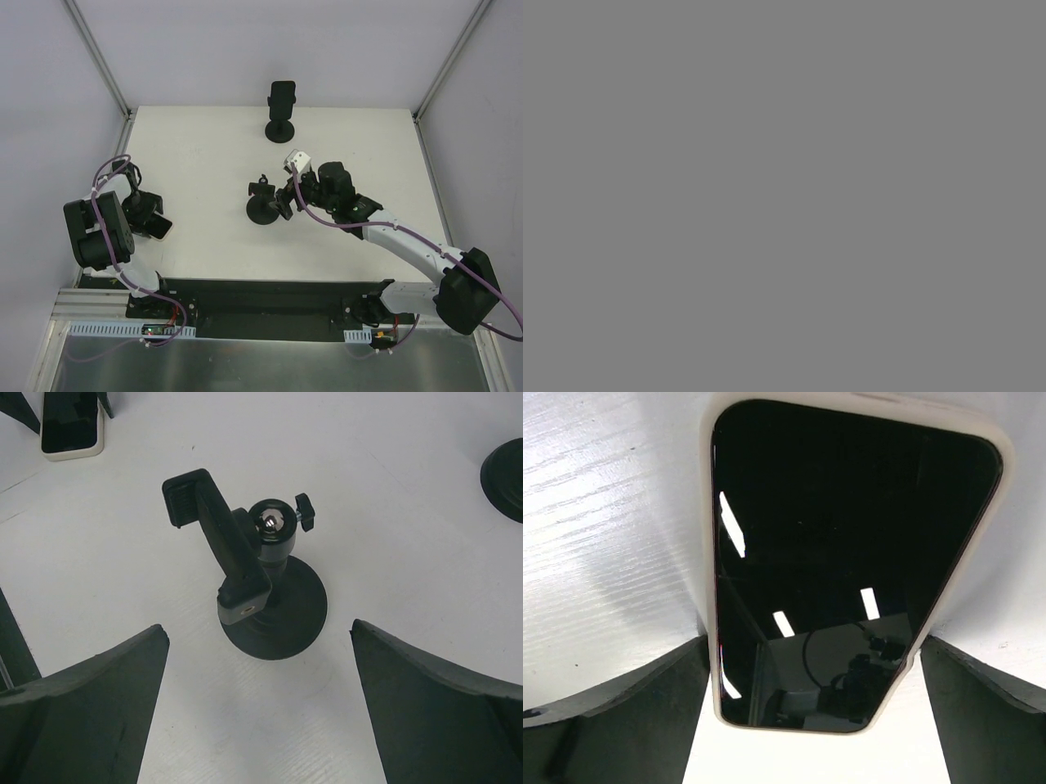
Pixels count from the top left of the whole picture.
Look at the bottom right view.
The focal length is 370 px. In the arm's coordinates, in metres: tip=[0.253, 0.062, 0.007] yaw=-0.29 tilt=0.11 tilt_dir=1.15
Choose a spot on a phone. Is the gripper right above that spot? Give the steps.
Phone: pixel (836, 539)
Spot straight below the gripper: (816, 643)
Offset right in the image ≈ 0.007 m
Offset up in the image ≈ 0.061 m
Image right, in the arm's axes = (cos(yaw), sin(yaw)) = (cos(-0.29), sin(-0.29)) = (0.958, -0.286)
Image up, in the arm's axes = (-sin(yaw), cos(yaw)) = (0.286, 0.958)
Move = offset right · image right + offset up · image up = 0.007 · (0.958, -0.286) + 0.061 · (0.286, 0.958) = (0.024, 0.056) m
New position = tip + move = (0.253, 0.062) + (0.024, 0.056) = (0.277, 0.118) m
Distance to move = √(0.024² + 0.056²) = 0.061 m
Lined up (within 0.02 m)? 0.061 ≥ 0.02, so no
